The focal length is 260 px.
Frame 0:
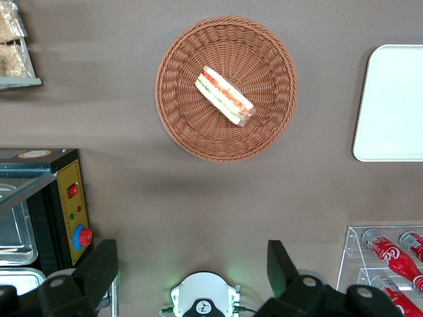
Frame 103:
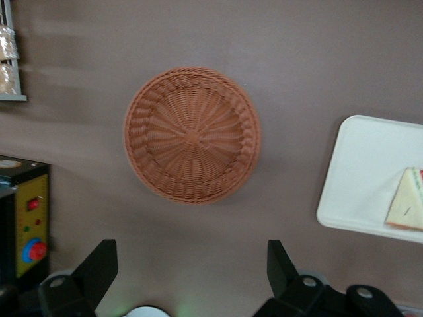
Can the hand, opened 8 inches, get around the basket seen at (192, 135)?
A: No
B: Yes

A

